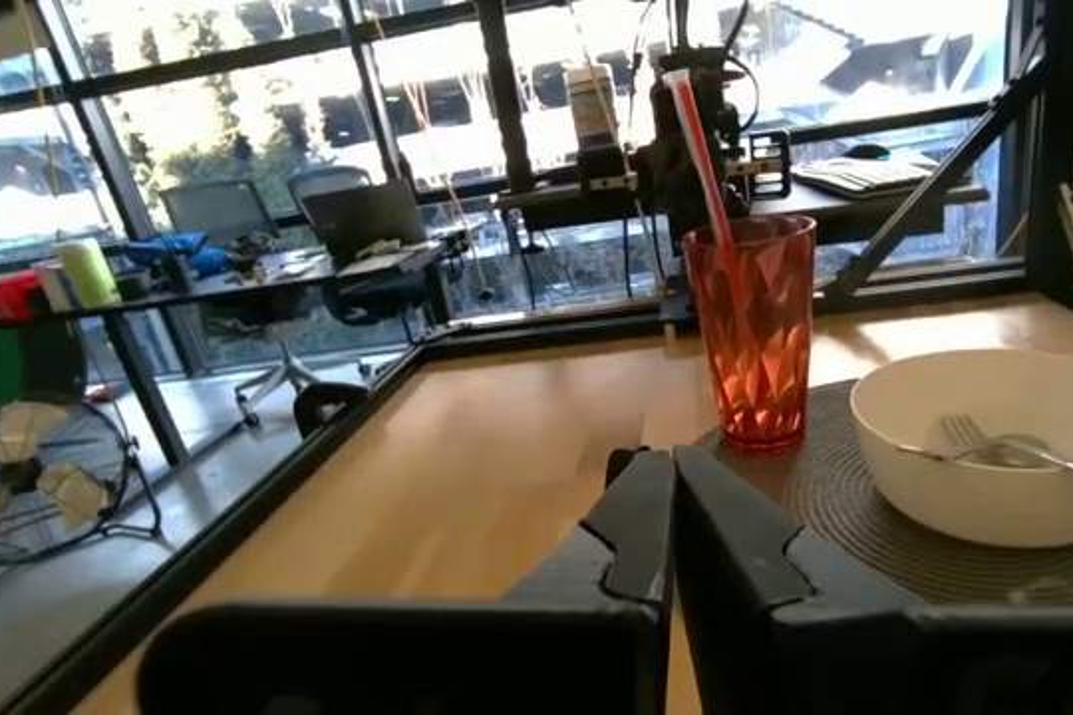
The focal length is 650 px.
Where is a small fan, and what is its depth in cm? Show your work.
Position in the image: (52, 459)
Opposite edges: (49, 402), (49, 553)
Span in pixels = 553 - 402 = 151 px
Real span ~ 54.5 cm
Depth = focal length * real span / span in pixels = 650 * 54.5 / 151 = 234.6 cm
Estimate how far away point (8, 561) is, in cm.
218.5
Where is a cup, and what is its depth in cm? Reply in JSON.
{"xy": [750, 275], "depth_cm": 42.5}
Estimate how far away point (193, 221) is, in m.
3.436
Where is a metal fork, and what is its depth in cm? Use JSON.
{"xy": [960, 428], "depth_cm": 43.6}
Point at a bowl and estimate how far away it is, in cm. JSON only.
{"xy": [1058, 398], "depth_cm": 40.5}
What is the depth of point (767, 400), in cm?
46.2
